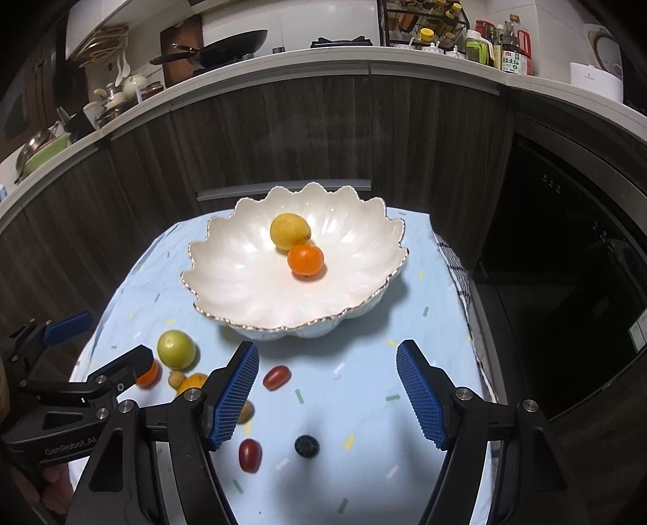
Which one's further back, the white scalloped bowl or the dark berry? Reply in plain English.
The white scalloped bowl is farther.
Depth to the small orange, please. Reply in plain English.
Looks like 0.307 m.
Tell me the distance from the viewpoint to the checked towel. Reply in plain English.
That's 0.325 m.
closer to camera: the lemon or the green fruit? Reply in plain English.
The green fruit is in front.
